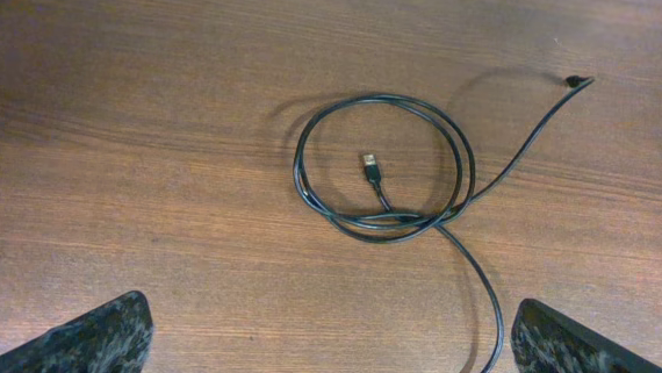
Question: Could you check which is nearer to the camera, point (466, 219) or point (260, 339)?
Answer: point (260, 339)

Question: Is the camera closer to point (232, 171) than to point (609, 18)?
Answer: Yes

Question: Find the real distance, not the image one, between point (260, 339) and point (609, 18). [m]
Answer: 0.637

